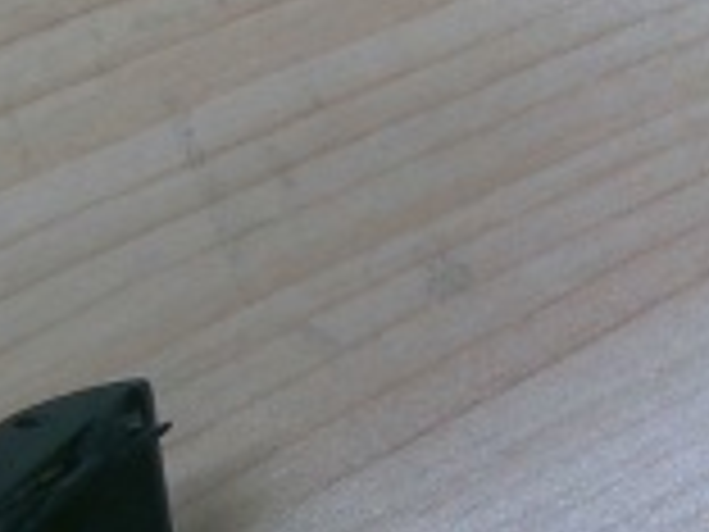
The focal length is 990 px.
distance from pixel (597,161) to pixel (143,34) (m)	0.063
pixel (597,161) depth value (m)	0.119
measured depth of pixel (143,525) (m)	0.083
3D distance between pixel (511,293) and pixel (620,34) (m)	0.041
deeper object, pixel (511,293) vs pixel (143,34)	pixel (143,34)
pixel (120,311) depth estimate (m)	0.119
